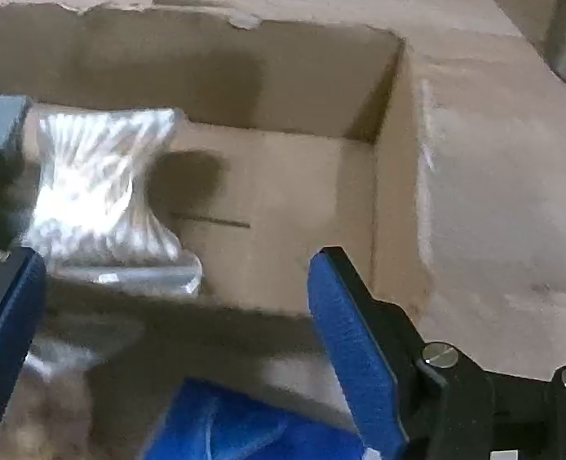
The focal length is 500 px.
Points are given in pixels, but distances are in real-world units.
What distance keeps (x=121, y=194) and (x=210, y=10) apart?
0.277 feet

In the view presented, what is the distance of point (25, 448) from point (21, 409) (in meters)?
0.01

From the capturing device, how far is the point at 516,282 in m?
0.21

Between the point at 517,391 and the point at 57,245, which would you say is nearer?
the point at 517,391

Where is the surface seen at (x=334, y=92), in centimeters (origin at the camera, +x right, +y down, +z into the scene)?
(2.4, -6.0, 21.9)

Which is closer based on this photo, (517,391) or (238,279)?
(517,391)

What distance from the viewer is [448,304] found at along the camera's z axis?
21.0 cm

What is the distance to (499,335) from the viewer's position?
204mm

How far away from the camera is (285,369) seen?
0.19 m

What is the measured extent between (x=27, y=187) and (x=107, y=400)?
0.11 meters

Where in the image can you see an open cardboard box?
(396,160)

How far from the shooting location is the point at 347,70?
20.8 centimetres

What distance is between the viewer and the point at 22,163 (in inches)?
8.81

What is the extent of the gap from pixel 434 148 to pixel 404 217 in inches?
3.58

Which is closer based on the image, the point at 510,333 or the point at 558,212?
the point at 510,333

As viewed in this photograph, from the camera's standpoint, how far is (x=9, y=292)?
8.7 centimetres

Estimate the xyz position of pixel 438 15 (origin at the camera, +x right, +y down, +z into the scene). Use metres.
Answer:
(0.110, -0.136, 0.304)

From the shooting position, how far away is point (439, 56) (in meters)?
0.28
